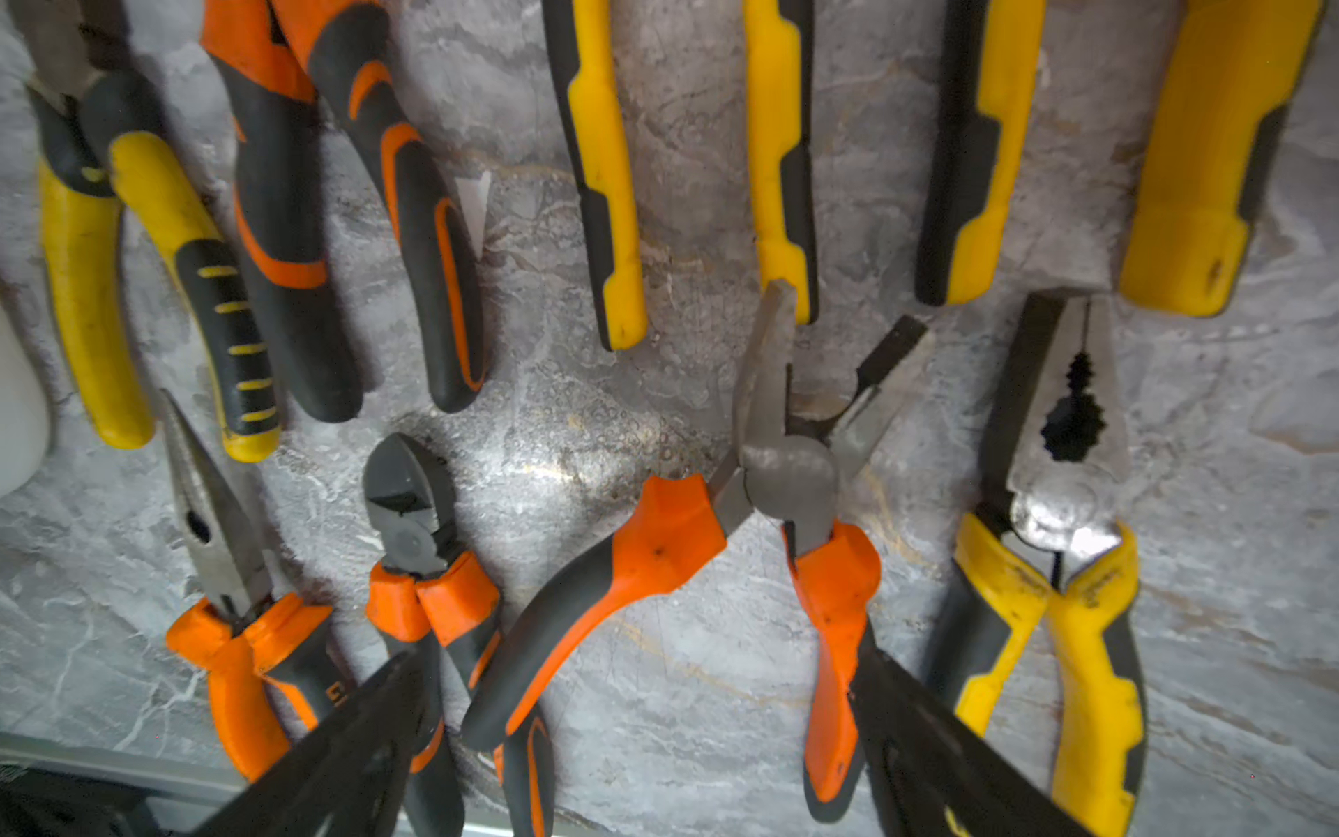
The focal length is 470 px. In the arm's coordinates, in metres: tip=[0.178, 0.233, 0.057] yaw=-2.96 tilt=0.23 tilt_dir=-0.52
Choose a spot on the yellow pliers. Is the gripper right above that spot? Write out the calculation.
Yellow pliers: at (109, 158)
Spot straight below the gripper: (678, 539)
Error right in the picture: about -0.147 m
Error up in the picture: about 0.097 m
Picture right, in the arm's axes = (cos(yaw), sin(yaw)) = (cos(-2.96), sin(-2.96)) = (-0.984, -0.181)
Picture up, in the arm's axes = (-sin(yaw), cos(yaw)) = (0.181, -0.984)
Move = error right * picture right + error up * picture up = -0.147 * (-0.984, -0.181) + 0.097 * (0.181, -0.984) = (0.162, -0.069) m
Target = tip + move = (0.178, 0.233) + (0.162, -0.069) = (0.340, 0.164) m
Length of the move = sqrt(0.162^2 + (-0.069)^2) = 0.176 m
Lined up (within 0.02 m)? 0.176 >= 0.02, so no
